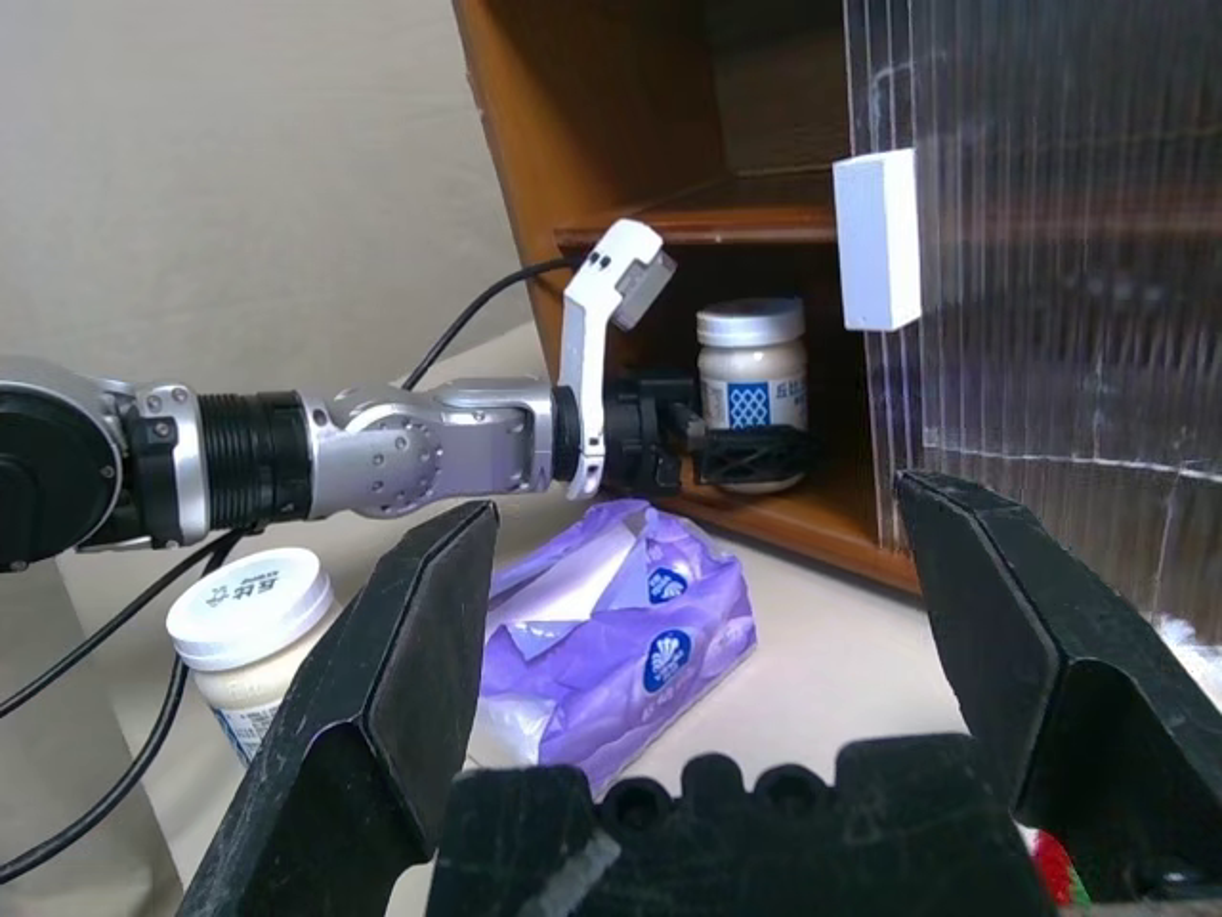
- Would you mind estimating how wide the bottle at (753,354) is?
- I'd put it at 5.5 centimetres.
